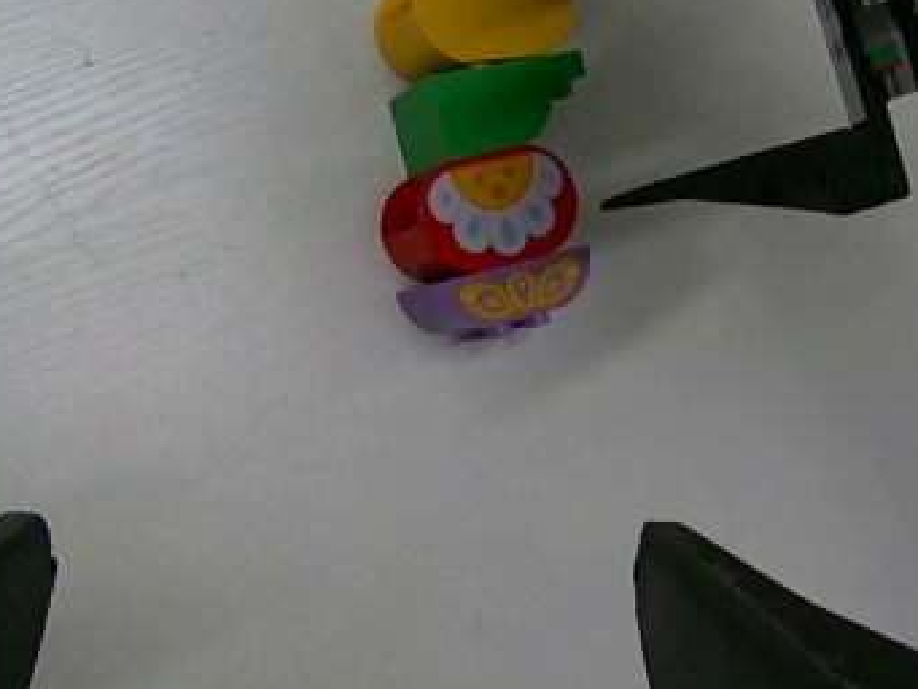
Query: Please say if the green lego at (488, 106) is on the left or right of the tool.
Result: right
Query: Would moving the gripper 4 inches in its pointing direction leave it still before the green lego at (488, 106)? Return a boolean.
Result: True
